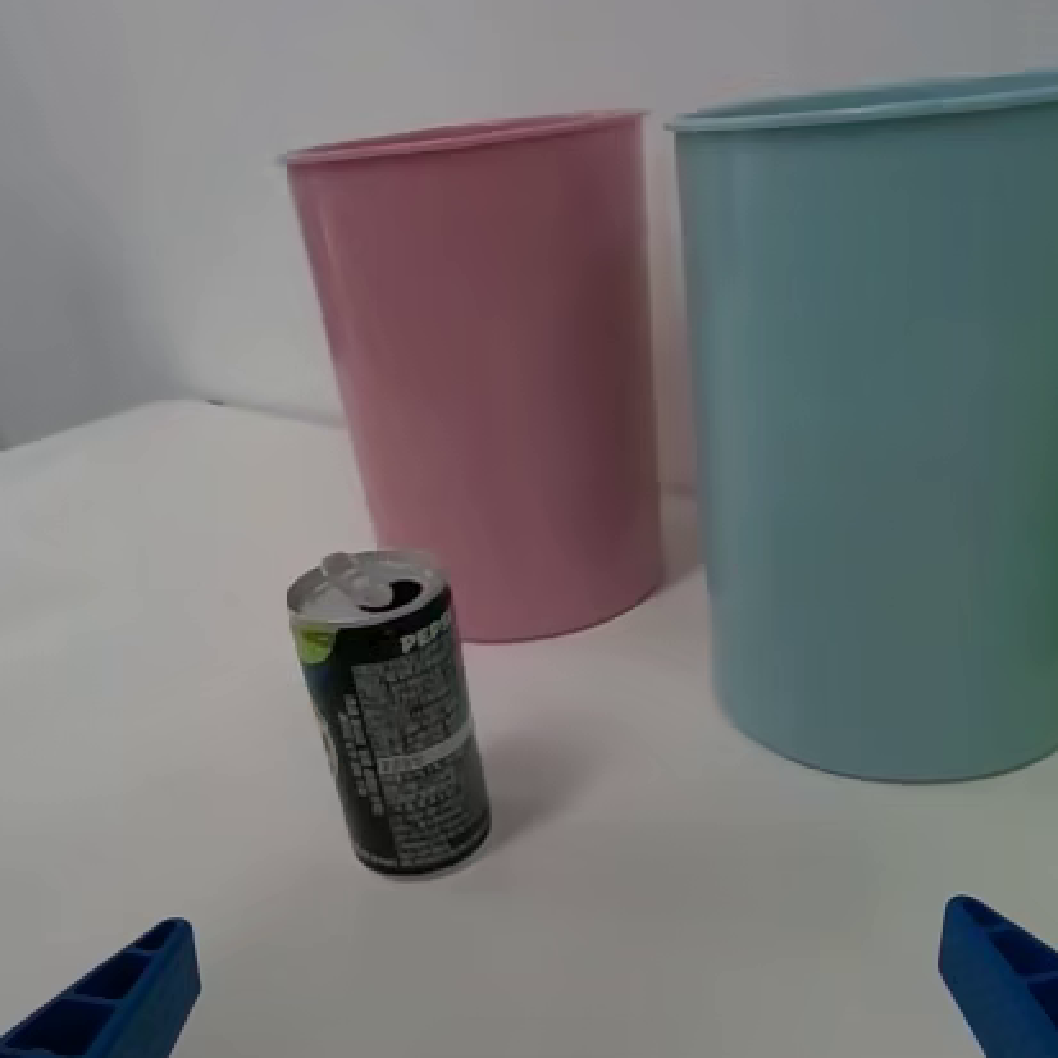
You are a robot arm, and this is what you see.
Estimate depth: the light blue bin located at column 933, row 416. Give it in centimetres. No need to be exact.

30 centimetres from the camera.

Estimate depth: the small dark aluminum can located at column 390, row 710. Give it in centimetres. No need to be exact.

32 centimetres from the camera.

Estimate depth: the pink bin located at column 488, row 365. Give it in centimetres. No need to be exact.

42 centimetres from the camera.

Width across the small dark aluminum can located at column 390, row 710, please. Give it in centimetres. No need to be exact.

5 centimetres wide.

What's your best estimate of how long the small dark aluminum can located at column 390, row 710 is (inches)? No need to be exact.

Somewhere around 4 inches.

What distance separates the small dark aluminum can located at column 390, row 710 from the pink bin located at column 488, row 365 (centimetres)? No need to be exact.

About 18 centimetres.

